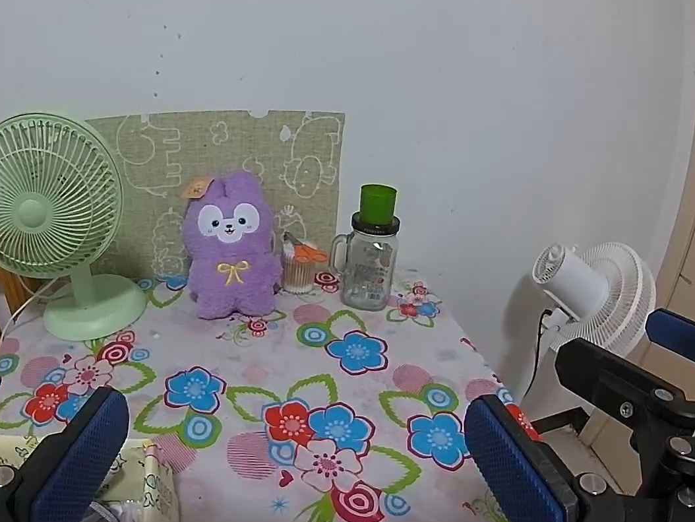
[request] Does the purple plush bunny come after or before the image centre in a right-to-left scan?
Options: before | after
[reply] after
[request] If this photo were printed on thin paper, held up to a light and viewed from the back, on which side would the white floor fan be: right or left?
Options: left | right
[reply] left
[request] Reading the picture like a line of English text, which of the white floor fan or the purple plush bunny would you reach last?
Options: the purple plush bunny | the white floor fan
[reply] the white floor fan
